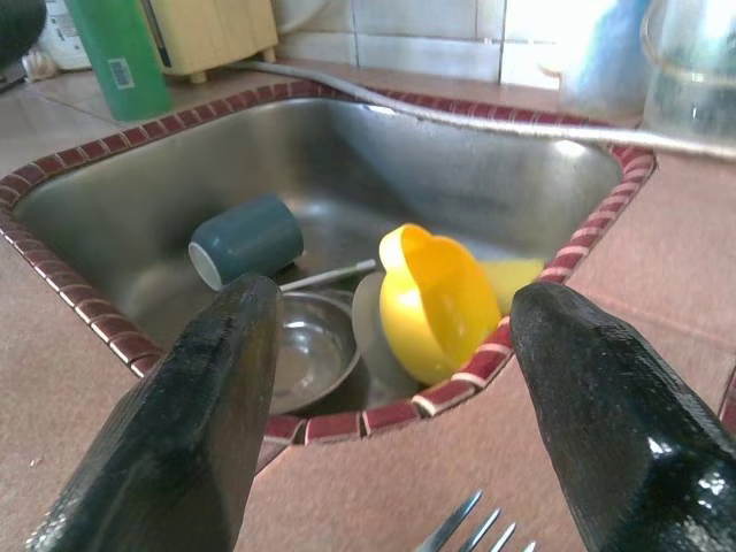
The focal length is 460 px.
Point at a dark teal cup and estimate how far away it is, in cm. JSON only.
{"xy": [257, 238], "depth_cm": 45.1}
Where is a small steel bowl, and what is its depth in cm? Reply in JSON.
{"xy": [317, 351], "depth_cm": 38.8}
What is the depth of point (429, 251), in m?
0.317
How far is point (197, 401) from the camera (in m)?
0.060
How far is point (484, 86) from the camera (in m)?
0.447
